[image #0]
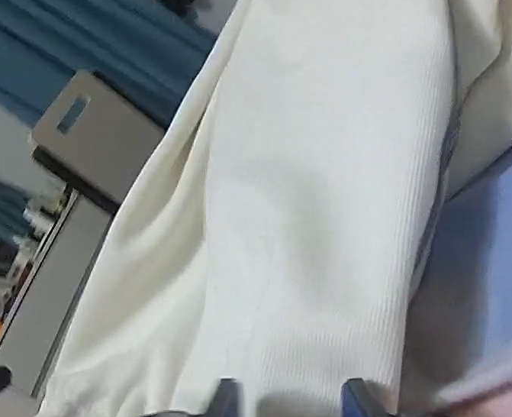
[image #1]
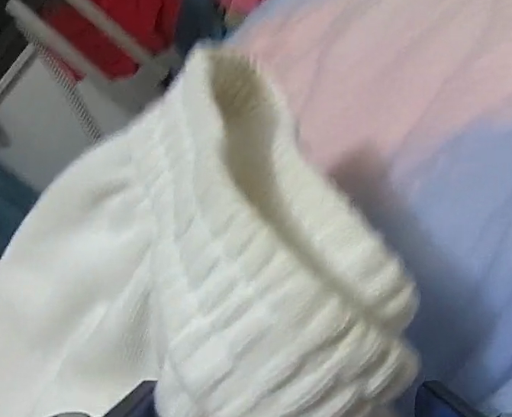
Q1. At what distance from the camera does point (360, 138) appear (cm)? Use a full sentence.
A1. The camera's distance to point (360, 138) comes out to 26 centimetres.

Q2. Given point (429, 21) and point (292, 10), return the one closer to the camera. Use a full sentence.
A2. Between point (429, 21) and point (292, 10), the lens is nearest to point (429, 21).

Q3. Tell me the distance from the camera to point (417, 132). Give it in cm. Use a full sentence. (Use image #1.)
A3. Point (417, 132) is at a depth of 23 centimetres.

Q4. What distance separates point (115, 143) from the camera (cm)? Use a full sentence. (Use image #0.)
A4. Along the camera's viewing axis, point (115, 143) is 147 centimetres out.

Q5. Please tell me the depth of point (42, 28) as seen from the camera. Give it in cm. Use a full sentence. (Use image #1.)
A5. Point (42, 28) is at a depth of 101 centimetres.

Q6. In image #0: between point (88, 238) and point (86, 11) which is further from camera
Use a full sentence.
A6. Checking point (88, 238) against point (86, 11), the farther from the camera turns out to be point (86, 11).

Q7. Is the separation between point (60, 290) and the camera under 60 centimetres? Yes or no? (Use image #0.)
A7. No

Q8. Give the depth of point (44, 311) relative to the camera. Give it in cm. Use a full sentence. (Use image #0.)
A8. Looking through the camera, point (44, 311) is about 136 centimetres away.

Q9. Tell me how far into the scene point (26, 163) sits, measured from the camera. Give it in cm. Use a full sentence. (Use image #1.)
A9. The image puts point (26, 163) at a depth of 165 centimetres.

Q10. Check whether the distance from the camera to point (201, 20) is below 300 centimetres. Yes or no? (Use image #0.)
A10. Yes

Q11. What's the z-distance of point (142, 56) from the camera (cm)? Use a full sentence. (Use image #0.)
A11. The camera sees point (142, 56) at a depth of 164 centimetres.

